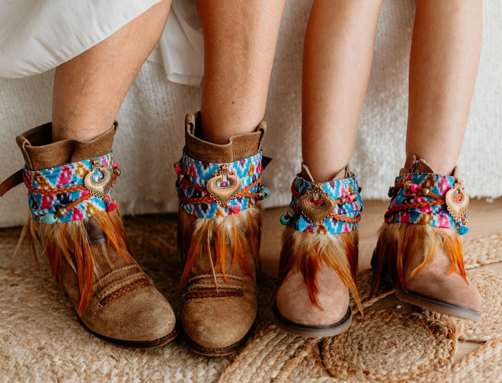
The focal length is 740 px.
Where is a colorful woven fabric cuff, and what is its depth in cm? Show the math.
Location: (71, 190)
Edge pixels: (28, 201), (119, 172)
Size in the image = sqrt((119 - 28)^2 + (201 - 172)^2) = 96 px
Actual size ≈ 11.1 cm
Distance from the camera = focal length * actual size / size in the image = 740 * 11.1 / 96 = 85.6 cm
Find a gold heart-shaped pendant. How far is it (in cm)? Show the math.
Location: (224, 186)
Edge pixels: (220, 205), (227, 166)
Size in the image = sqrt((227 - 220)^2 + (205 - 166)^2) = 40 px
Actual size ≈ 4.5 cm
Distance from the camera = focal length * actual size / size in the image = 740 * 4.5 / 40 = 83.2 cm
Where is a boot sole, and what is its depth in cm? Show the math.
Location: (136, 343)
Edge pixels: (86, 329), (172, 339)
Size in the image = sqrt((172 - 86)^2 + (339 - 329)^2) = 87 px
Actual size ≈ 9.9 cm
Distance from the camera = focal length * actual size / size in the image = 740 * 9.9 / 87 = 84.2 cm
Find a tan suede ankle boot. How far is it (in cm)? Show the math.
Location: (219, 237)
Edge pixels: (198, 114), (217, 354)
Size in the image = sqrt((217 - 198)^2 + (354 - 114)^2) = 241 px
Actual size ≈ 28.6 cm
Distance from the camera = focal length * actual size / size in the image = 740 * 28.6 / 241 = 87.8 cm
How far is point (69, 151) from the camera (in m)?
0.85
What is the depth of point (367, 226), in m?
1.13
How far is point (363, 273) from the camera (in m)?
0.99
